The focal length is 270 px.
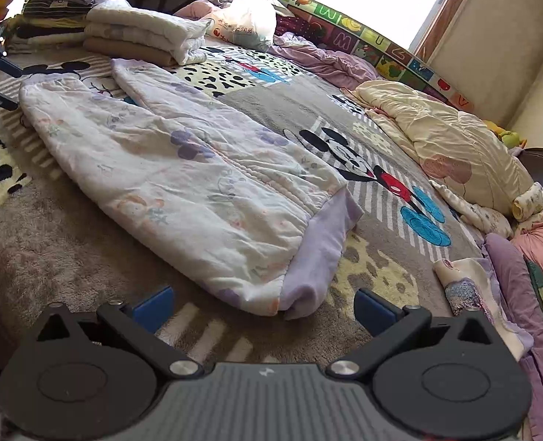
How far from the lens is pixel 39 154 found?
0.212m

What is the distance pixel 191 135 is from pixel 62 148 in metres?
0.143

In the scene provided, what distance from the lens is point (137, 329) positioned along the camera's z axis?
0.070 metres

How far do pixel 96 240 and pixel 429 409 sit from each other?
23.3 cm

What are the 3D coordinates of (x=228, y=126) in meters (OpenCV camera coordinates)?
(-0.059, -0.130, 0.362)

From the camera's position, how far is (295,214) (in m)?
0.265

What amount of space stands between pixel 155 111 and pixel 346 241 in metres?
0.299

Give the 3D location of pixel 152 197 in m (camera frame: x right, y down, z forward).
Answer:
(-0.100, -0.020, 0.216)

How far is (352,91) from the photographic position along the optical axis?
1.148 meters

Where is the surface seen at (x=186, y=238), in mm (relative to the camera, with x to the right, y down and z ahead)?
(-64, 13, 200)

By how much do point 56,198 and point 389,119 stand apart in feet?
3.444

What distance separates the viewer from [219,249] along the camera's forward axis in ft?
0.678

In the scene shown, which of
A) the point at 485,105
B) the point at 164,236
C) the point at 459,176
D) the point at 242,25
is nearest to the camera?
the point at 164,236

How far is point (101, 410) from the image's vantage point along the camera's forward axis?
3.6 cm

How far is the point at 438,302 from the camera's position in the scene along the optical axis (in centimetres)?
31.8

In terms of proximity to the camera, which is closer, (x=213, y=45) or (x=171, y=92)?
(x=171, y=92)

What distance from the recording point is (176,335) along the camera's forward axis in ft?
0.568

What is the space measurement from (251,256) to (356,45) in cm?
175.3

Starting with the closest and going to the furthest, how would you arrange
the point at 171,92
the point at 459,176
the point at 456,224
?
the point at 171,92
the point at 456,224
the point at 459,176

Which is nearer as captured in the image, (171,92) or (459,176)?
(171,92)

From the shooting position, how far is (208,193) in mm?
249

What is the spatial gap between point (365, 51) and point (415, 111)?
90.3cm

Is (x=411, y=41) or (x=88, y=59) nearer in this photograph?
(x=88, y=59)
